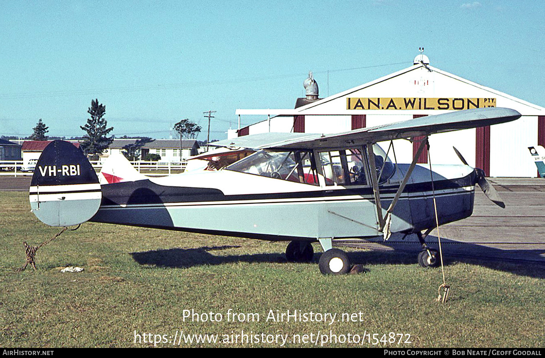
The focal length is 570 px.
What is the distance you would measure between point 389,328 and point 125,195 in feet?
13.8

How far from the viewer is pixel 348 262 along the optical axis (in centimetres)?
806

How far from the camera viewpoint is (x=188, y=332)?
538 cm

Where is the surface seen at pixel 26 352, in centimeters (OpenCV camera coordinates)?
(-206, 145, 474)

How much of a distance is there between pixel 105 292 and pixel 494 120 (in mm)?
4916

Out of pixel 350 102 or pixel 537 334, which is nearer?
pixel 537 334

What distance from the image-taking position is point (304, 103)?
45.4 metres

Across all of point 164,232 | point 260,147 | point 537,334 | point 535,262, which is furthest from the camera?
point 164,232

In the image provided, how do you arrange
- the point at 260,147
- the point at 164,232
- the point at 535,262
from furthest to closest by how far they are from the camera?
1. the point at 164,232
2. the point at 535,262
3. the point at 260,147

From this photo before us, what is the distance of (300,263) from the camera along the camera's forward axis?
9141 mm

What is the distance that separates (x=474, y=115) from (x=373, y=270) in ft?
9.85

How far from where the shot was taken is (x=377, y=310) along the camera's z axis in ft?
20.1

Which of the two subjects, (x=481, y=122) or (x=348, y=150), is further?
(x=348, y=150)

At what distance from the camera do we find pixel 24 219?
15.2m

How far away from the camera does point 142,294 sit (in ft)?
22.2

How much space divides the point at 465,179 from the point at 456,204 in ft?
1.47

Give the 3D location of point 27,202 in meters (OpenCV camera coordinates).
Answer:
(-8.99, 0.85, 20.73)

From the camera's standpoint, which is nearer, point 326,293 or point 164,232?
point 326,293

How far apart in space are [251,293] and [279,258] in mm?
2883

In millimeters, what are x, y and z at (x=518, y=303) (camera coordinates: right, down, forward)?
(2842, 1442, 6543)

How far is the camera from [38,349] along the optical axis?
15.8 feet

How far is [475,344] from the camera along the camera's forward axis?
509 cm

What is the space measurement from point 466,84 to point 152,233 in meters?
28.8
